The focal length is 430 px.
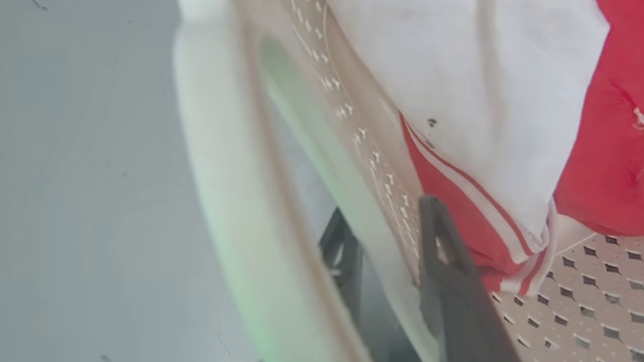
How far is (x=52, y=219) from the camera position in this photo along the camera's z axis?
0.523 meters

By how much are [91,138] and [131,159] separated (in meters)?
0.047

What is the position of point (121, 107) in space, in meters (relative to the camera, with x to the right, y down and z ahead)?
(-0.210, -0.079, 0.500)

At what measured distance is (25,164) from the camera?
0.515 m

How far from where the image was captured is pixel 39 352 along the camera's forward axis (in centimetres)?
54.8

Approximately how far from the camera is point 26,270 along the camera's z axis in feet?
1.753

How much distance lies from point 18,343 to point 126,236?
0.186m

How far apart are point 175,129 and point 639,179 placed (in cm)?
44.3

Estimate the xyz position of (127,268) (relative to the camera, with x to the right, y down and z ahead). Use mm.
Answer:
(-214, 98, 522)

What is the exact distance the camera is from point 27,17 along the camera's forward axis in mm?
491

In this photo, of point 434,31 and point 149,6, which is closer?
point 434,31

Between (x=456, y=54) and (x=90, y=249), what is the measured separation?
48.7cm

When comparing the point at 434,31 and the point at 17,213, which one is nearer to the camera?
the point at 434,31

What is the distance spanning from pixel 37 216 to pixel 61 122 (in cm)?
10.8

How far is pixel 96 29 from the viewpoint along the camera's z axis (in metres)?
0.489

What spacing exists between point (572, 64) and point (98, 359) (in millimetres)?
585

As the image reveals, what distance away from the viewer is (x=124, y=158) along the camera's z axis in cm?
50.6

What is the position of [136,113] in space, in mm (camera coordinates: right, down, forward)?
(-195, -73, 499)

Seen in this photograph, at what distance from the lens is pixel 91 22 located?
1.602 ft

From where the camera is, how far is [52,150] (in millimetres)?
511
